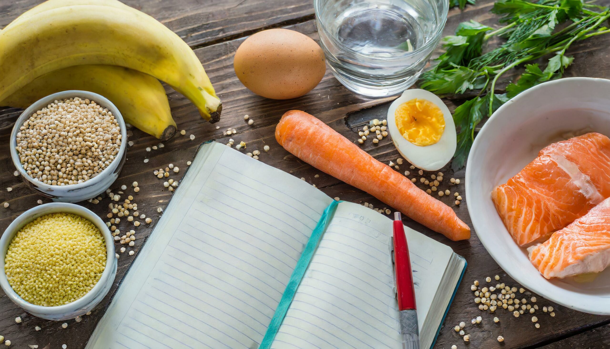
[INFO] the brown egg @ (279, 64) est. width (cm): 4
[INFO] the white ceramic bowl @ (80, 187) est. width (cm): 7
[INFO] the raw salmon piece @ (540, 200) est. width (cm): 6
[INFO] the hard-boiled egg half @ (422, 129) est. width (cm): 4
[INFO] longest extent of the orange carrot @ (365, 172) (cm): 15
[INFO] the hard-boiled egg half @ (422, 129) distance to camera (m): 0.38
